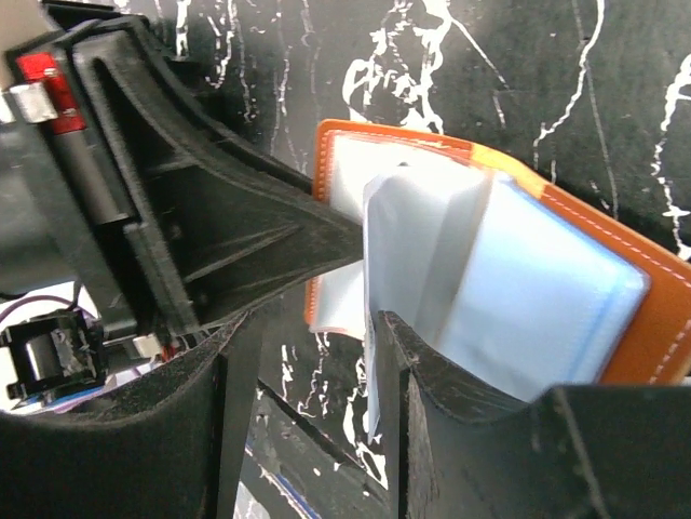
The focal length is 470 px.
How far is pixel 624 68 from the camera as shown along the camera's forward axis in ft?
0.422

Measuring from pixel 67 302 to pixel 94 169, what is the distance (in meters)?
0.394

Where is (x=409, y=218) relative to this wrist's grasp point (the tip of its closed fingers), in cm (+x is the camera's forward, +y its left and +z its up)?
(0.7, -3.1, 3.3)

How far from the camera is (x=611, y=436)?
0.032 metres

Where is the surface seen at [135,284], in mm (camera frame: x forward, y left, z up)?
(153, 69, -8)

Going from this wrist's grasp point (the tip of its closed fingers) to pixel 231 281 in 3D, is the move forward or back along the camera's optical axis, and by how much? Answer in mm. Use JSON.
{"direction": "forward", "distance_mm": 32}

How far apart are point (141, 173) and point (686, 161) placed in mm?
152

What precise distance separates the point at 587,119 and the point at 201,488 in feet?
0.456

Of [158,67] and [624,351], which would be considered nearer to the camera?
[624,351]

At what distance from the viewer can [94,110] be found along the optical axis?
0.420ft

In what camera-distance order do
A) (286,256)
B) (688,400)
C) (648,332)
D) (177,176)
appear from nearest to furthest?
(688,400), (648,332), (177,176), (286,256)

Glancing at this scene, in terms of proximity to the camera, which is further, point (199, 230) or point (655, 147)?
point (199, 230)

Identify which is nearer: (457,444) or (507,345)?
(457,444)

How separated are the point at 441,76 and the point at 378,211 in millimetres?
62

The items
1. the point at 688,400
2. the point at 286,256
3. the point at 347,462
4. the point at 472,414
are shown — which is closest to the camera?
the point at 688,400

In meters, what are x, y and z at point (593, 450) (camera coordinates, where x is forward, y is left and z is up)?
(0.031, -0.017, -0.013)

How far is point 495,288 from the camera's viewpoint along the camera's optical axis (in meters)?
0.153

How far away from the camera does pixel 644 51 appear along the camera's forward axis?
124 millimetres

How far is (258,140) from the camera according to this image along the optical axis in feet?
0.917

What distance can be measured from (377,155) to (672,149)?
8.7 cm

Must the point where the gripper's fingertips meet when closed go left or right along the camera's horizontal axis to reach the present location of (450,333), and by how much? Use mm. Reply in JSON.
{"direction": "right", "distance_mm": 47}

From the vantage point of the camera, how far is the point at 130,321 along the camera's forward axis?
149 mm

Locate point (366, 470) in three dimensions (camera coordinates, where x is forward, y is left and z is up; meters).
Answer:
(0.264, -0.012, -0.120)

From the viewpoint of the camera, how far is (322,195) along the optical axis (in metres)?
0.185

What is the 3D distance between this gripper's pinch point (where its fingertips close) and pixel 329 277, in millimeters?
52

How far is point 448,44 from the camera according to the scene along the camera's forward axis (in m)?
0.169

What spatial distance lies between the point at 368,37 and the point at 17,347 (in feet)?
1.324
